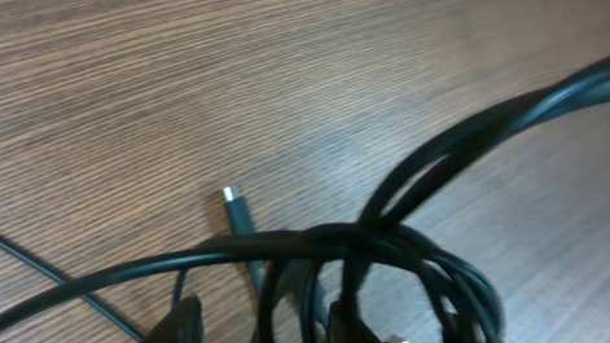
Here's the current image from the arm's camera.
(1) What's the depth of point (540, 341) in this frame? Measure in millimeters.
Solution: about 279 millimeters
(2) What's the depth of point (9, 294) in this frame? Measure in millimeters.
Solution: about 149 millimeters
(3) What's the depth of point (319, 215) in this frame? Measure in millimeters.
Solution: about 220 millimeters
(4) What's the depth of point (184, 111) in this frame? Measure in millimeters.
Solution: about 196 millimeters
(5) What's the depth of point (114, 155) in this frame? Measure in millimeters.
Solution: about 177 millimeters
(6) What's the depth of point (75, 154) in this frame? Measure in millimeters.
Solution: about 169 millimeters
(7) What distance is there between point (9, 294) and point (75, 154)? Measure in millimeters.
Solution: about 60 millimeters
